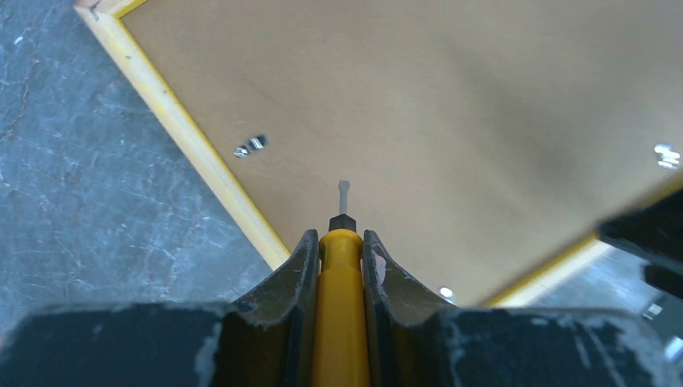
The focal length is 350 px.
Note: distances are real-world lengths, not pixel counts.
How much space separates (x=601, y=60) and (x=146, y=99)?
1.052ft

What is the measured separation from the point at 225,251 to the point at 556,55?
0.930 feet

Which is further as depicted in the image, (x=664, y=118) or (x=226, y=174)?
(x=664, y=118)

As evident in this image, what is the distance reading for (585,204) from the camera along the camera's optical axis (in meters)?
0.287

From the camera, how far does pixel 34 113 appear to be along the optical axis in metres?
0.217

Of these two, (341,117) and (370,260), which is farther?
(341,117)

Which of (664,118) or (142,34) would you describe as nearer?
(142,34)

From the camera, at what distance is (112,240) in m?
0.241

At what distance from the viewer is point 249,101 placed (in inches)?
8.93

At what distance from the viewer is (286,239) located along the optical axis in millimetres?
251

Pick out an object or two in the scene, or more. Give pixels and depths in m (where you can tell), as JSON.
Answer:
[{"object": "yellow screwdriver", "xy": [341, 306]}, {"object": "small metal clip", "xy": [251, 147], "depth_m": 0.233}]

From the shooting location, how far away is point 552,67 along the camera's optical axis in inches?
10.07

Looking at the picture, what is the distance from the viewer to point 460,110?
0.820ft

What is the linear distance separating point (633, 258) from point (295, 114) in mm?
321

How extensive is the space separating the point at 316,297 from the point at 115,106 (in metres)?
0.217

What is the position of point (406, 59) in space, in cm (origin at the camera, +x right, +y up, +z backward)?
(4.0, 9.2, -23.7)

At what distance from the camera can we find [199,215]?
0.246 meters

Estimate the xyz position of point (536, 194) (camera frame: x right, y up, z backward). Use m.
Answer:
(0.152, 0.000, -0.277)
